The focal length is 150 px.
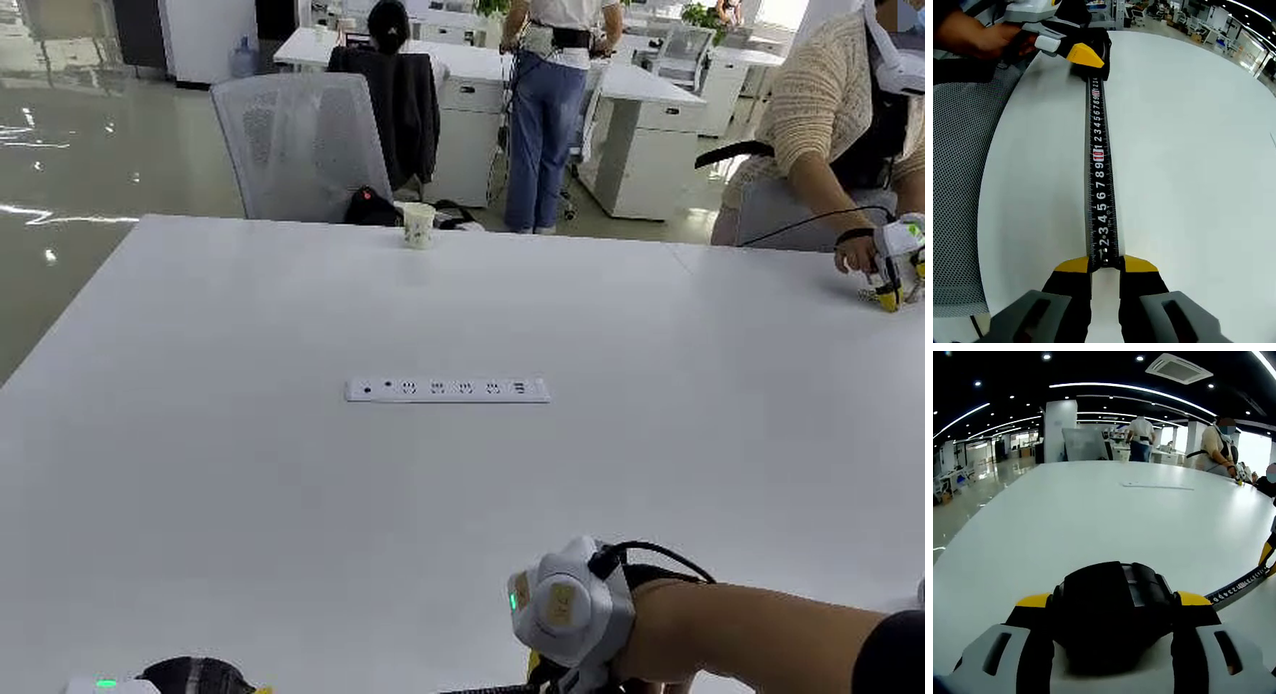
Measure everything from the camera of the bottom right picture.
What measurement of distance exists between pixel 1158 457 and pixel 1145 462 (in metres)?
2.52

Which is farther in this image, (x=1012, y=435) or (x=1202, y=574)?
(x=1012, y=435)

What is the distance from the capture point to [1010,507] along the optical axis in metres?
0.37

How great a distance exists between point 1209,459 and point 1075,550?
1573 mm

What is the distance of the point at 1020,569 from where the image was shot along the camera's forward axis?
0.613 feet

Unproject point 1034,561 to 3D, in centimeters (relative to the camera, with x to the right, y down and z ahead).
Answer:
(-10.5, 5.8, 20.2)

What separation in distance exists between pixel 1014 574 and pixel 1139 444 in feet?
8.76

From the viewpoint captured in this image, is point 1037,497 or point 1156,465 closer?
point 1037,497

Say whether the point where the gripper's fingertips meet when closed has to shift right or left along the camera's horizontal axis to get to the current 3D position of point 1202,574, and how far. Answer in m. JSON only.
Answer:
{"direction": "right", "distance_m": 0.127}

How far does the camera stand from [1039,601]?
0.09 m

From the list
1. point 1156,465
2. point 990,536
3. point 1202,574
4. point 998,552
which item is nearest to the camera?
point 1202,574

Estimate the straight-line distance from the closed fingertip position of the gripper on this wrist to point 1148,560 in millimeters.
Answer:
108

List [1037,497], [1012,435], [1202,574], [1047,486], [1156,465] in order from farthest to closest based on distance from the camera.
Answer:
1. [1012,435]
2. [1156,465]
3. [1047,486]
4. [1037,497]
5. [1202,574]

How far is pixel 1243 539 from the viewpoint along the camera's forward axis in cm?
24.1

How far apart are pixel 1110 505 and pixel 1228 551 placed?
11.34 inches

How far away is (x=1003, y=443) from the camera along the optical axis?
451.2cm

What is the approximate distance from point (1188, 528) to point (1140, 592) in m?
0.27

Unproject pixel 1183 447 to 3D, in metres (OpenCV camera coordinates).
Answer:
(3.206, -3.155, 5.061)

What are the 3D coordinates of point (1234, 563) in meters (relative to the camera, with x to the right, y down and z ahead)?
(0.226, 0.071, 0.186)

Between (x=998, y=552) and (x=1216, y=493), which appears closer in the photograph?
(x=998, y=552)

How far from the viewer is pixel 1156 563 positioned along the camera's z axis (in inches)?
7.99

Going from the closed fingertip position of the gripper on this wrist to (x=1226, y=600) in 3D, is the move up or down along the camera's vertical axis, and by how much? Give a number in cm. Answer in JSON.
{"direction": "down", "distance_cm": 3.7}

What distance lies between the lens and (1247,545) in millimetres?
221

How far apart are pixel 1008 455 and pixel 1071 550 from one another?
6.56m

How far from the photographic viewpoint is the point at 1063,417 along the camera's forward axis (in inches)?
142.55

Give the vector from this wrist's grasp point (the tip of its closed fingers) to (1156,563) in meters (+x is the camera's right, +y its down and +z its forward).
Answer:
(0.061, -0.001, 0.089)

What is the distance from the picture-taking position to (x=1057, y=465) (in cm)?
88.6
